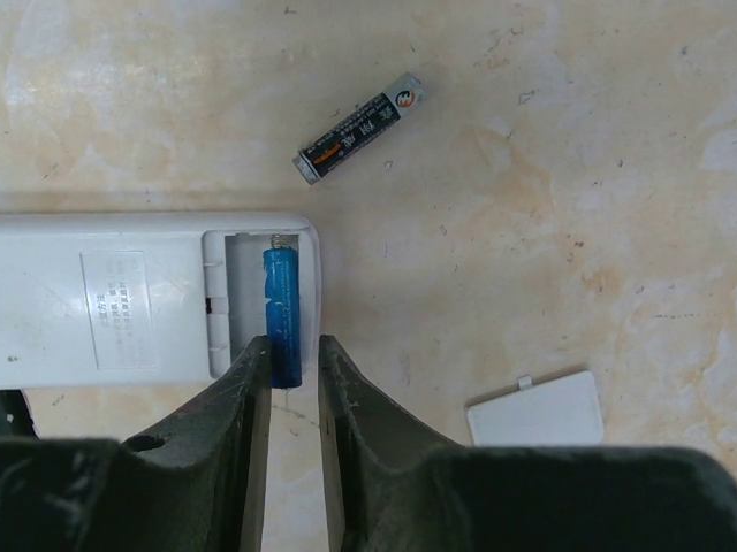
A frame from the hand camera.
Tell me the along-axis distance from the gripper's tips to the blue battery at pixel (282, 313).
0.7 centimeters
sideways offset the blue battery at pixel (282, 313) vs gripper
left 0.4 centimeters
